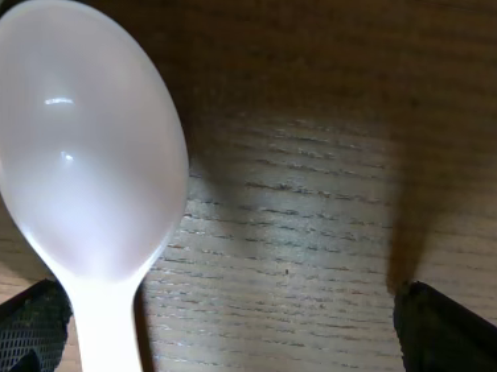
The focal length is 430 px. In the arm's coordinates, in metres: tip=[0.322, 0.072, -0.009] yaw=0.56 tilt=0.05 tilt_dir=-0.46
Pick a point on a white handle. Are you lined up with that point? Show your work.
White handle: at (115, 338)
Spot straight below the gripper: (222, 291)
Gap right in the image ≈ -0.025 m
Gap up in the image ≈ -0.009 m
Image right, in the arm's axes = (cos(yaw), sin(yaw)) = (cos(0.56), sin(0.56)) = (0.847, 0.531)
Image up, in the arm's axes = (-sin(yaw), cos(yaw)) = (-0.531, 0.847)
Move = gap right × image right + gap up × image up = -0.025 × (0.847, 0.531) + (-0.009) × (-0.531, 0.847) = (-0.016, -0.021) m
Goal = tip + move = (0.322, 0.072) + (-0.016, -0.021) = (0.306, 0.051) m
Distance to move = √((-0.016)² + (-0.021)²) = 0.026 m
Lined up (within 0.02 m)? 0.026 ≥ 0.02, so no
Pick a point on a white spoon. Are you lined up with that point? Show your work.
White spoon: at (83, 131)
Spot straight below the gripper: (222, 291)
Gap right in the image ≈ -0.022 m
Gap up in the image ≈ 0.046 m
Image right, in the arm's axes = (cos(yaw), sin(yaw)) = (cos(0.56), sin(0.56)) = (0.847, 0.531)
Image up, in the arm's axes = (-sin(yaw), cos(yaw)) = (-0.531, 0.847)
Move = gap right × image right + gap up × image up = -0.022 × (0.847, 0.531) + 0.046 × (-0.531, 0.847) = (-0.043, 0.027) m
Goal = tip + move = (0.322, 0.072) + (-0.043, 0.027) = (0.279, 0.099) m
Distance to move = √((-0.043)² + 0.027²) = 0.051 m
Lined up (within 0.02 m)? 0.051 ≥ 0.02, so no
